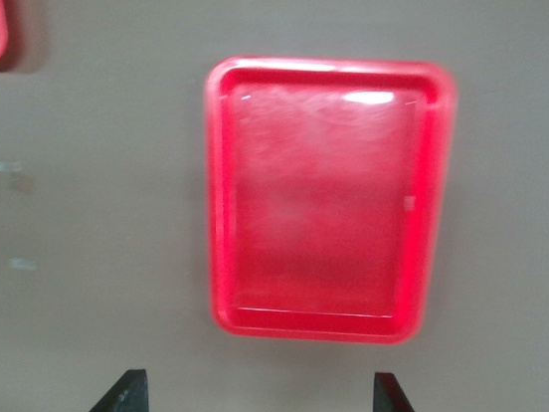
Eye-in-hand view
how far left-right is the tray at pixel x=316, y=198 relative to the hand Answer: For the tray at pixel x=316, y=198: 47 mm right.
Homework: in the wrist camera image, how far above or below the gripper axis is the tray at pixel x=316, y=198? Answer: Nudge it 75 mm up.
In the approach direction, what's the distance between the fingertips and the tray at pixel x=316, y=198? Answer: 318 mm ahead.
